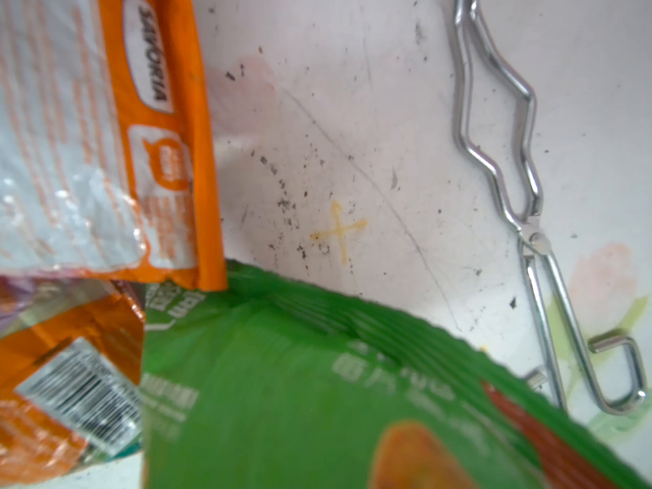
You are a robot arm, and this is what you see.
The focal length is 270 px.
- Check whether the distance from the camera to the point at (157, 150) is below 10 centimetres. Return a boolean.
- True
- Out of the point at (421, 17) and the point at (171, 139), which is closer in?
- The point at (171, 139)
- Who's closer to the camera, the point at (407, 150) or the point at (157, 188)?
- The point at (157, 188)
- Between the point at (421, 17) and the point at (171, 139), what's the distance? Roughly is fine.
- 11 centimetres
